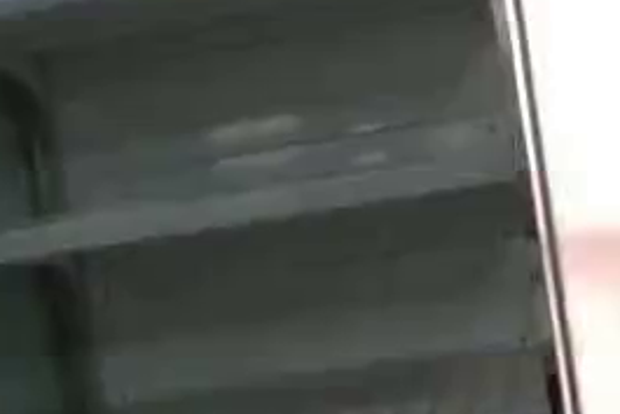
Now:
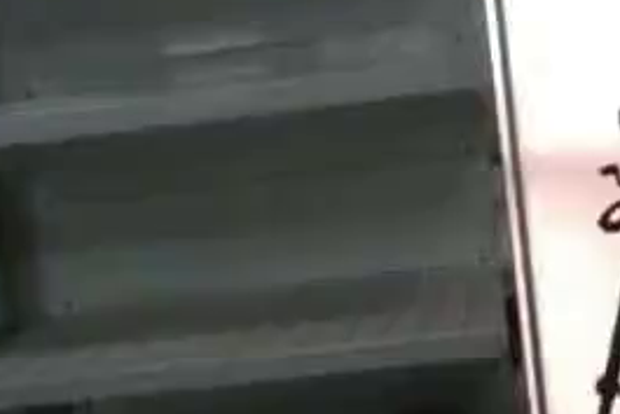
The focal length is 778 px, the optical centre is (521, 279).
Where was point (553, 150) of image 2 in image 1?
[588, 227]
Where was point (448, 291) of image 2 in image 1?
[489, 373]
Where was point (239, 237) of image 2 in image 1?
[287, 325]
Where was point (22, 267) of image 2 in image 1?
[81, 360]
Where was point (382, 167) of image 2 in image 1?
[423, 253]
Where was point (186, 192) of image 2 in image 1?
[235, 284]
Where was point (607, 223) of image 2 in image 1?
out of view
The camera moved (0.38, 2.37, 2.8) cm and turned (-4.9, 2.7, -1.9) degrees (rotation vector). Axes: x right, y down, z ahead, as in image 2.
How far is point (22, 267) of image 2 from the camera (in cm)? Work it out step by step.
Match in image 1: (81, 360)
Lens distortion: too large to triangulate
Depth ≈ 141.1 cm
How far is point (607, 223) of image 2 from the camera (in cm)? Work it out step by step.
Match in image 1: out of view, so can't triangulate
Depth ≈ 133.7 cm
